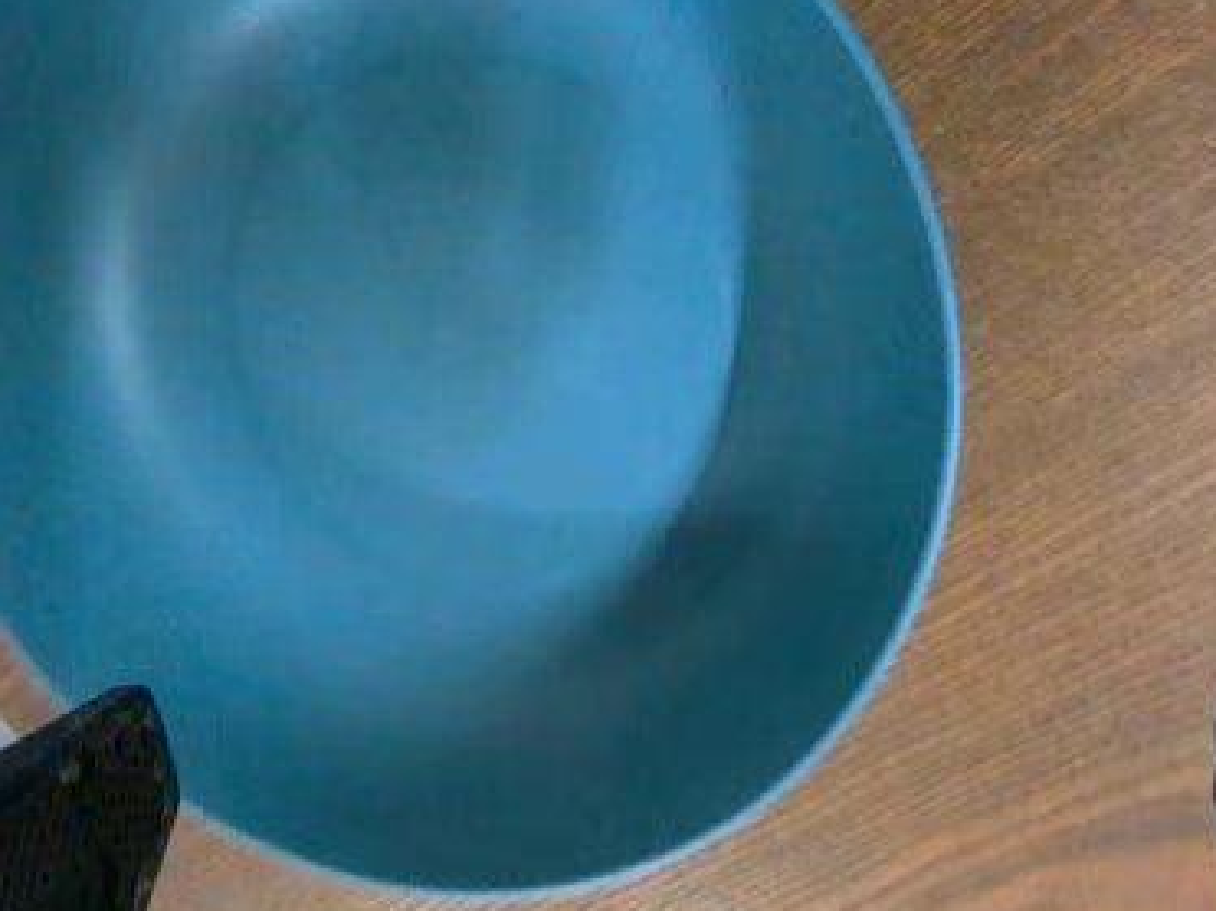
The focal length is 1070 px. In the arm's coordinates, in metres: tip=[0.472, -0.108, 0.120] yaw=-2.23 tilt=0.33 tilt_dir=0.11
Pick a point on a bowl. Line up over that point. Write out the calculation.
Bowl: pixel (421, 296)
Spot straight below the gripper: (809, 433)
Offset right in the picture ≈ -0.085 m
Offset up in the picture ≈ 0.021 m
Picture right, in the arm's axes = (cos(yaw), sin(yaw)) = (cos(-2.23), sin(-2.23)) = (-0.612, -0.790)
Picture up, in the arm's axes = (-sin(yaw), cos(yaw)) = (0.790, -0.612)
Move = offset right * picture right + offset up * picture up = -0.085 * (-0.612, -0.790) + 0.021 * (0.790, -0.612) = (0.069, 0.054) m
Target = tip + move = (0.472, -0.108) + (0.069, 0.054) = (0.541, -0.054) m
Distance to move = sqrt(0.069^2 + 0.054^2) = 0.088 m
Lined up before moving (within 0.02 m)? 0.088 >= 0.02, so no
